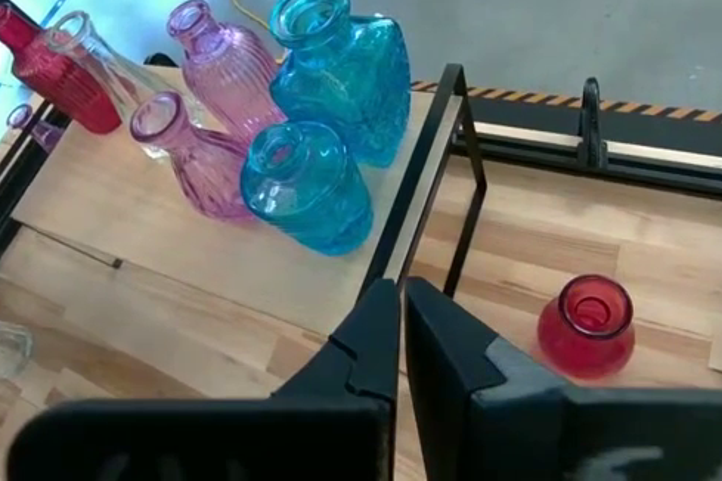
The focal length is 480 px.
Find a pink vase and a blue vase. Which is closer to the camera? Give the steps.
Pink vase: pixel (231, 67), depth ≈ 31.3 cm
Blue vase: pixel (341, 80), depth ≈ 27.0 cm
Depths: 27.0 < 31.3
Closer to the camera: blue vase
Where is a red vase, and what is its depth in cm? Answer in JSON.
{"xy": [585, 323], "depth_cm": 32.0}
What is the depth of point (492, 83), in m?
1.571
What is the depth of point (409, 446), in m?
0.399
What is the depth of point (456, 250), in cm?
46.0
